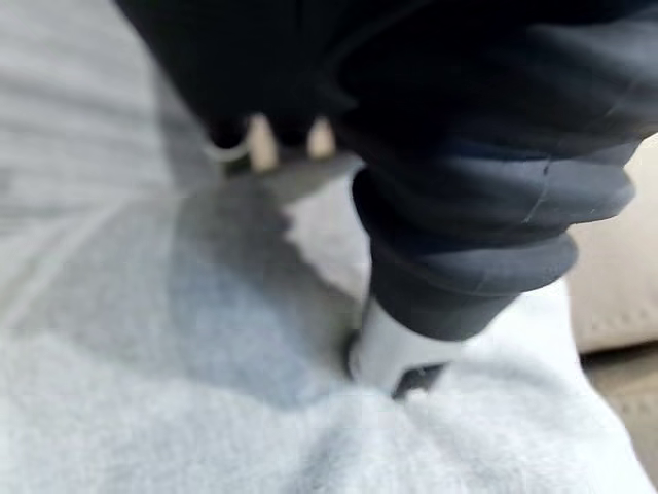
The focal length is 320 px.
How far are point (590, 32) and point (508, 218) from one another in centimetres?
3.4

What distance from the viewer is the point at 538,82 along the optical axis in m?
0.068

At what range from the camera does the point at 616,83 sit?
6.1 cm

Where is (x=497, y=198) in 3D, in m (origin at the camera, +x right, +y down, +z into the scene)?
(0.034, -0.014, 0.069)

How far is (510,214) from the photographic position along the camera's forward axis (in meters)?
0.070

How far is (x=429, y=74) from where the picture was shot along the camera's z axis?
0.067 meters

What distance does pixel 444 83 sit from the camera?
0.218 feet

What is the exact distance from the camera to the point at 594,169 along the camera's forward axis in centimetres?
7.3

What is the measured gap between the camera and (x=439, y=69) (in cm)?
6.6

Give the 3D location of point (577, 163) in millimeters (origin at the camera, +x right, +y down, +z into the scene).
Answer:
(53, -23, 71)

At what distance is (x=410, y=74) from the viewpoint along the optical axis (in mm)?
69
